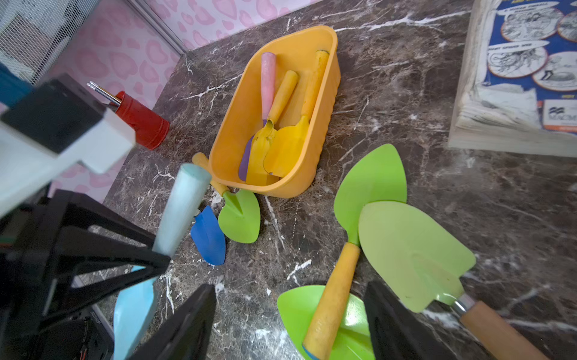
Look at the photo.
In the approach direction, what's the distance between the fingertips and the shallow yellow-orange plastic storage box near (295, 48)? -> 32.6 centimeters along the approach axis.
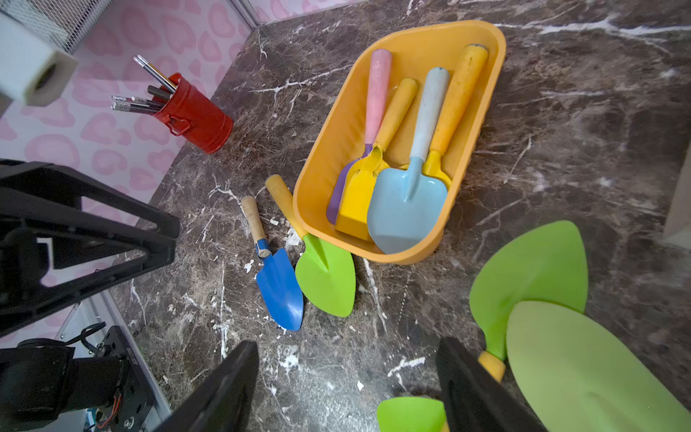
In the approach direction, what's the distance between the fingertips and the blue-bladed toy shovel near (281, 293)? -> 16.8 centimeters along the approach axis.
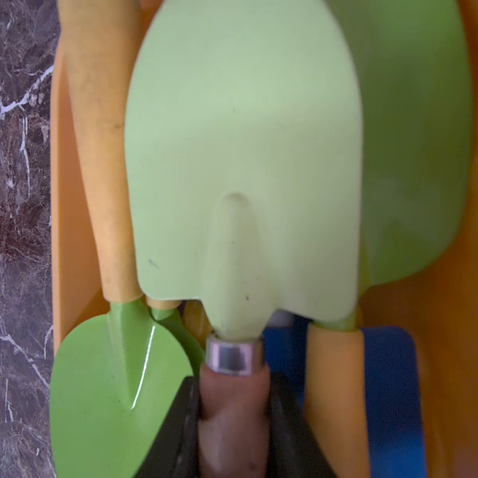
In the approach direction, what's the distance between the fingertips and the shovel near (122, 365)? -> 1.8 centimeters along the approach axis.
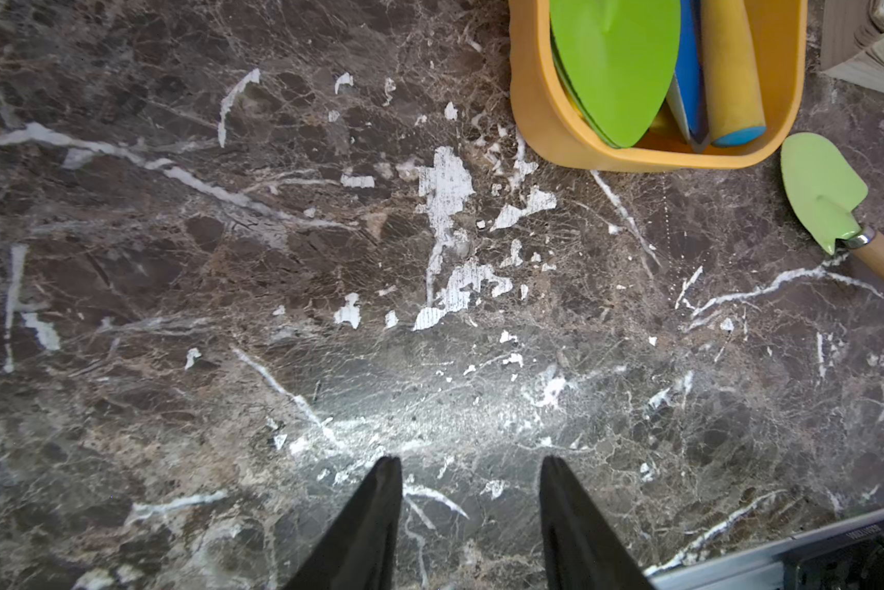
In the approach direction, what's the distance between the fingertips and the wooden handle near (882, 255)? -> 20.2 centimeters along the approach axis.
